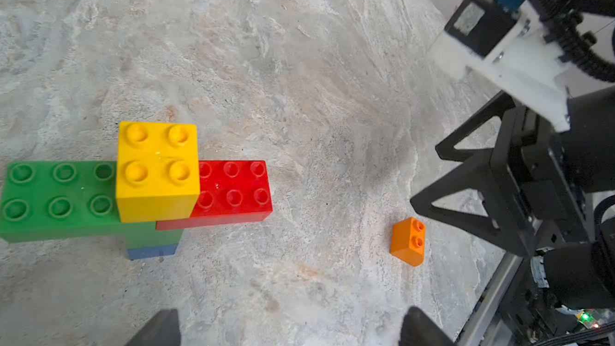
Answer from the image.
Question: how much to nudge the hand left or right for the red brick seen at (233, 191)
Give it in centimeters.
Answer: 3.0 centimeters left.

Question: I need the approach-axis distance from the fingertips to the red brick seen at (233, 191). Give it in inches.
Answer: 3.0 inches.

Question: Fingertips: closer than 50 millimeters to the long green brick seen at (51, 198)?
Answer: No.

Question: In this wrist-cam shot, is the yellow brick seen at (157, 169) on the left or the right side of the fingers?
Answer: Left.

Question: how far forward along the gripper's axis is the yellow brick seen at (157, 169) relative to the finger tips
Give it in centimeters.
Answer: 4.3 centimeters.

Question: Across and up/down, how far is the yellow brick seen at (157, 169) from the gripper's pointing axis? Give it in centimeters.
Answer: 5.2 centimeters left, 2.4 centimeters up.

